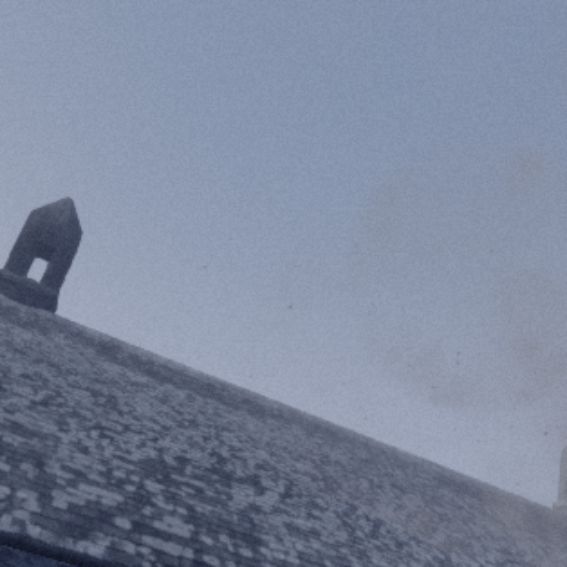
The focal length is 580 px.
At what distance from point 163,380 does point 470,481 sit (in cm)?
1220

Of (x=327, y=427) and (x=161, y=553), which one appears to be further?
(x=327, y=427)

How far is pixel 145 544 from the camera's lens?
1020cm

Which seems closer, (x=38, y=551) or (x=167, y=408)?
(x=38, y=551)

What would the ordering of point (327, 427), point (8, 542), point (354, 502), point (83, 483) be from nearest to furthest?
point (8, 542)
point (83, 483)
point (354, 502)
point (327, 427)

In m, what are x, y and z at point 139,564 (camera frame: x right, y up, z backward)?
(-2.59, -5.09, -9.67)

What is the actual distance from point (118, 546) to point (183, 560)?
51.2 inches

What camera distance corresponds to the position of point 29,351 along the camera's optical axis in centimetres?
1496

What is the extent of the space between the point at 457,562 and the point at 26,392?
478 inches

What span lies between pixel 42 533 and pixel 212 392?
353 inches

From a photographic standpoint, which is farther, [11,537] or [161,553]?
[161,553]

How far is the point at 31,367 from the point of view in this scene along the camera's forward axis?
14.2 m

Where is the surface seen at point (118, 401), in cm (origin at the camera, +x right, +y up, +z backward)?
(-438, -319, -1469)

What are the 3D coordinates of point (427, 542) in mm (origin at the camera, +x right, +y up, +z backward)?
(3929, -7209, -15385)

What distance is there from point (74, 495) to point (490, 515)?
14.5m

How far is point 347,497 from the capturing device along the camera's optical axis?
51.3 ft

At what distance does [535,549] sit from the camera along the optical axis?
1833 cm

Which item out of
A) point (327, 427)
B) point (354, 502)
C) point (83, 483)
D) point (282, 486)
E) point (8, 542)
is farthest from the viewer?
point (327, 427)

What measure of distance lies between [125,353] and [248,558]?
8.21 metres

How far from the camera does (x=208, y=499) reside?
490 inches

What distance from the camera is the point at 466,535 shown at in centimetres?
1691

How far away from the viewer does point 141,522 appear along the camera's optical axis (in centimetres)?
1068

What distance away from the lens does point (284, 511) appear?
529 inches
